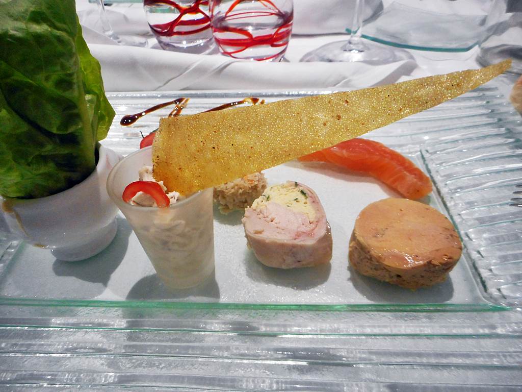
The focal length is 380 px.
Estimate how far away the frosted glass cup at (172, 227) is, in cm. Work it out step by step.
Edges: (130, 153), (207, 280)
Real size ≈ 6.5 cm
Apparent size = √((207 − 130)² + (280 − 153)²) = 149 px
Depth = focal length × real size ÷ apparent size = 380 × 6.5 ÷ 149 = 16.6 cm
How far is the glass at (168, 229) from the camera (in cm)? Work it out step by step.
Edges: (135, 152), (211, 276)
Real size ≈ 6.3 cm
Apparent size = √((211 − 135)² + (276 − 152)²) = 145 px
Depth = focal length × real size ÷ apparent size = 380 × 6.3 ÷ 145 = 16.5 cm
